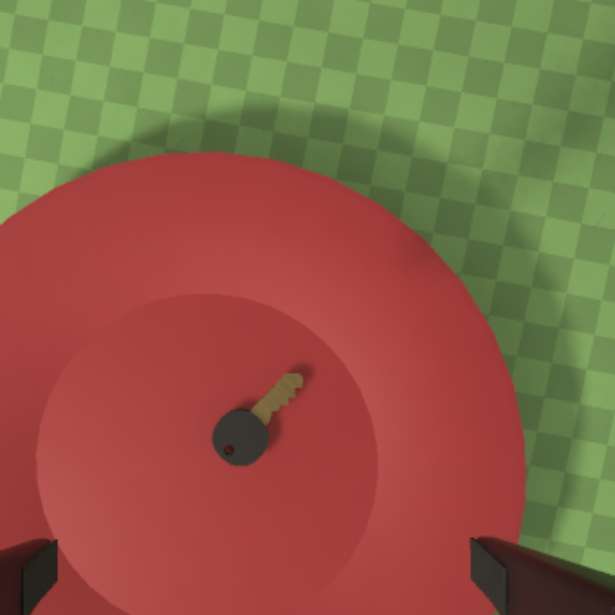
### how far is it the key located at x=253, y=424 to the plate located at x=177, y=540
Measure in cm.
5.3 cm.

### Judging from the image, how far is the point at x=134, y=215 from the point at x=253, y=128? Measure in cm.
5.5 cm.

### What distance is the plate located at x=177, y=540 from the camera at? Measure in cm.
19.8 cm.

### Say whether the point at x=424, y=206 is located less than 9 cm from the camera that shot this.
No.

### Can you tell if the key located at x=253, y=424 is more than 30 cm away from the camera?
No.

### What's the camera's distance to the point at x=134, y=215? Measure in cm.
19.1 cm.

